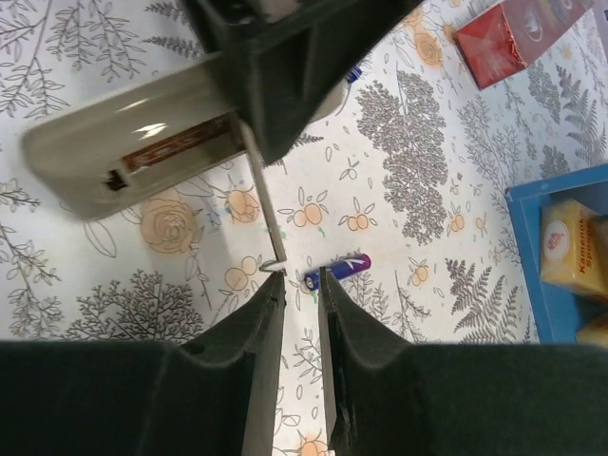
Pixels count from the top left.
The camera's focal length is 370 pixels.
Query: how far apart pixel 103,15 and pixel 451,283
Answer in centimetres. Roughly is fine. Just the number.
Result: 27
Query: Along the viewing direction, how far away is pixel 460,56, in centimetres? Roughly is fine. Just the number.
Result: 32
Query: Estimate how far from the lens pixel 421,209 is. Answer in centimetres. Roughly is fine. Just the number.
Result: 27
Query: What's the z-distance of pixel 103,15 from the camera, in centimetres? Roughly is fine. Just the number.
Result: 18
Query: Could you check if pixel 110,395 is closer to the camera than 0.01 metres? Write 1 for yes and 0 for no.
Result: 0
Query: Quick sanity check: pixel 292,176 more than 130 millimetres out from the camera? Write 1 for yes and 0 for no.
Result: 1
